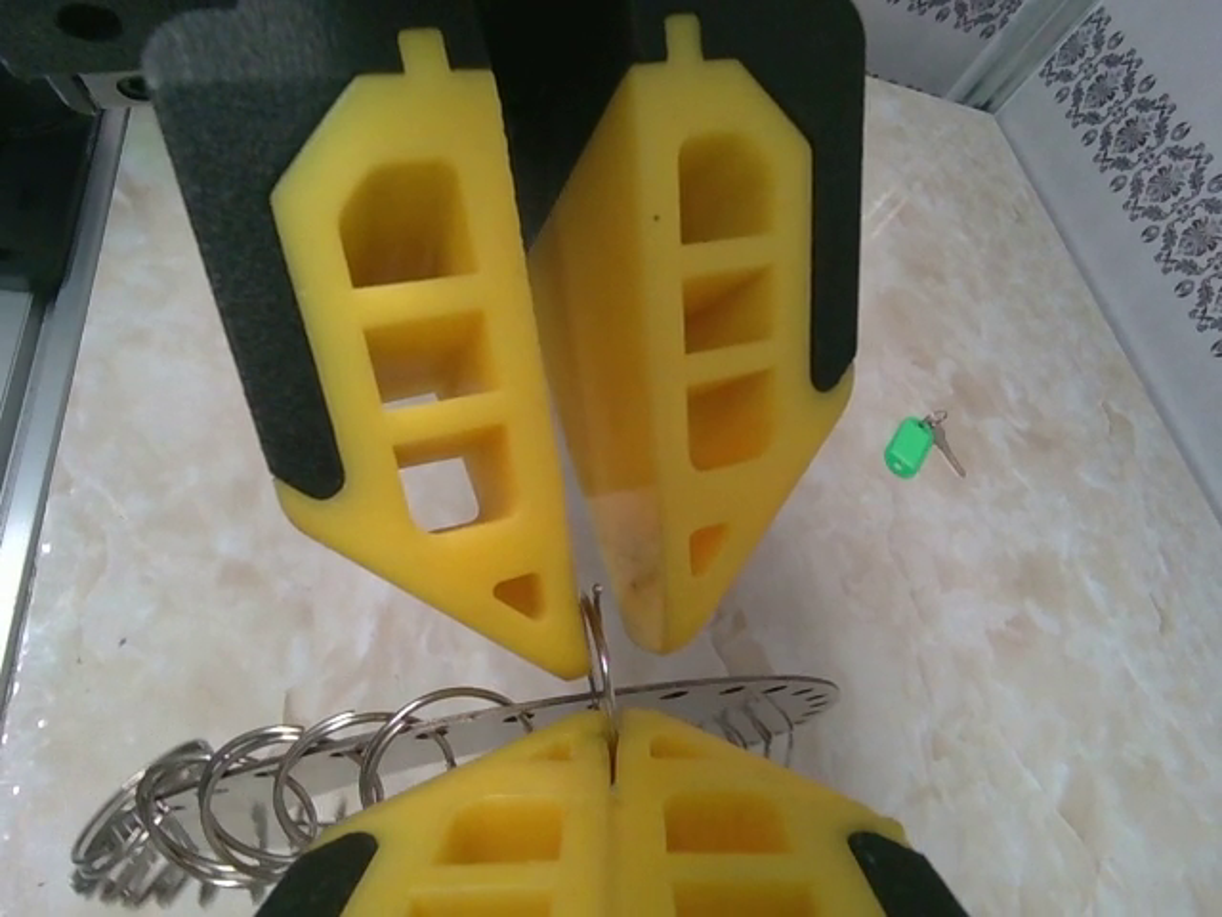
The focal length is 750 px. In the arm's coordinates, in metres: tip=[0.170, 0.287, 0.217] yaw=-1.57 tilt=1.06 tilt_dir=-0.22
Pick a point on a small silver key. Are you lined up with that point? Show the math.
Small silver key: at (936, 419)
Where the gripper would land if lowered straight down: (397, 870)
Gap right in the picture ≈ 0.297 m
Gap up in the picture ≈ 0.261 m
Picture right, in the arm's axes = (cos(yaw), sin(yaw)) = (cos(-1.57), sin(-1.57)) = (0.001, -1.000)
Picture up, in the arm's axes = (-sin(yaw), cos(yaw)) = (1.000, 0.001)
Move = gap right × picture right + gap up × picture up = 0.297 × (0.001, -1.000) + 0.261 × (1.000, 0.001) = (0.261, -0.297) m
Goal = tip + move = (0.170, 0.287) + (0.261, -0.297) = (0.431, -0.010) m
Distance to move = √(0.261² + (-0.297)²) = 0.395 m
Lined up (within 0.02 m)? 0.395 ≥ 0.02, so no
